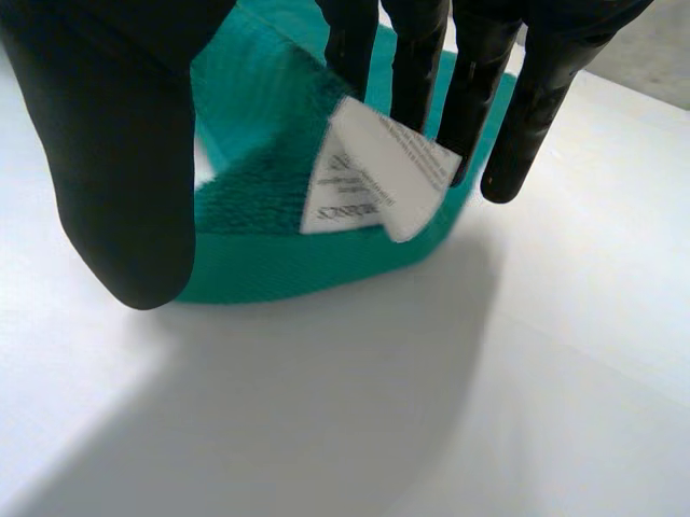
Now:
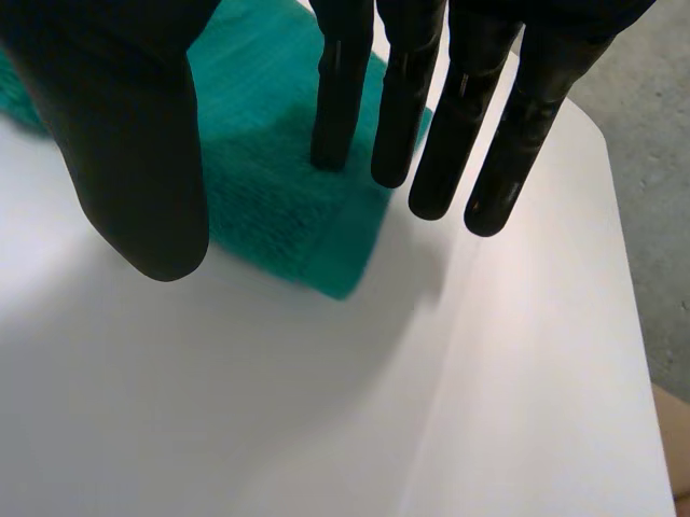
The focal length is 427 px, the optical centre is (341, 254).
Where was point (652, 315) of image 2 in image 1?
out of view
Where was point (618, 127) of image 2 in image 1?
out of view
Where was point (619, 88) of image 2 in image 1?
out of view
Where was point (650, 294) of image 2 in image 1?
out of view
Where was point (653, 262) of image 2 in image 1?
out of view
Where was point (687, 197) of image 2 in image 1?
out of view
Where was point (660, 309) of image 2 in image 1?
out of view
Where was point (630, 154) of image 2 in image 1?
out of view
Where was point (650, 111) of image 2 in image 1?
out of view
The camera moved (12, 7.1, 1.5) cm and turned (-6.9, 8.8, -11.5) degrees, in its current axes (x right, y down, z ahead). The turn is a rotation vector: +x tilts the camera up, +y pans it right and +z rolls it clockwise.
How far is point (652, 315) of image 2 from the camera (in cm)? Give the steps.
In image 1: out of view, so can't triangulate
Depth ~ 70.5 cm
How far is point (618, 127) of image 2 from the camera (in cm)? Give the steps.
In image 1: out of view, so can't triangulate
Depth ~ 56.8 cm
